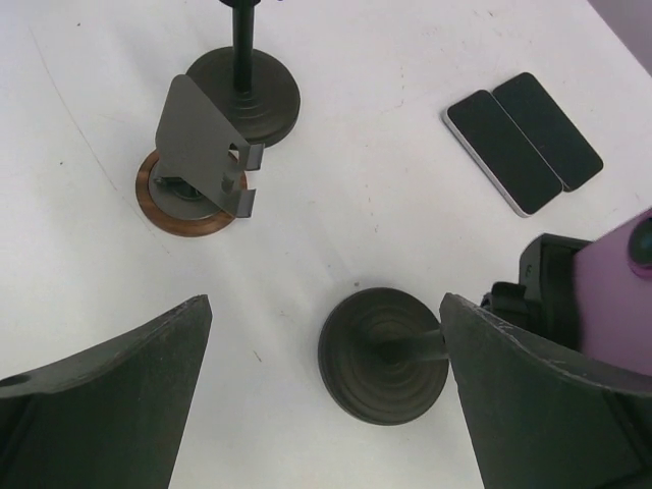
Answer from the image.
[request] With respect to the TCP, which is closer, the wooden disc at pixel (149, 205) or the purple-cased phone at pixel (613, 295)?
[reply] purple-cased phone
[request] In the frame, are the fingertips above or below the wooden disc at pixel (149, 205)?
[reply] below
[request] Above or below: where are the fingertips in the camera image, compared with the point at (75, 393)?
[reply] above
